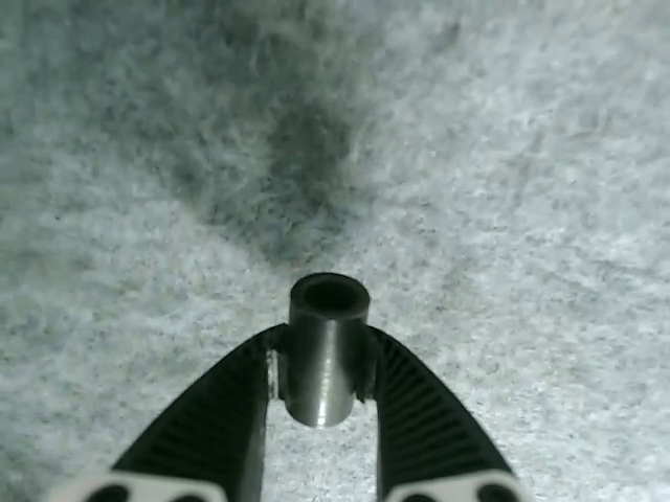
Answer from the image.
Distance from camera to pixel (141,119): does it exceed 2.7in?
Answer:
yes
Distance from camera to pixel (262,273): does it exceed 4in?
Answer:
yes
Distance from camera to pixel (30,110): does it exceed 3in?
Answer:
yes
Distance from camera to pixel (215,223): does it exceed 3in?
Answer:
yes
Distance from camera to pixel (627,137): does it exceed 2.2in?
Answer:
yes
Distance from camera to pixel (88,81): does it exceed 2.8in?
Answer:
yes
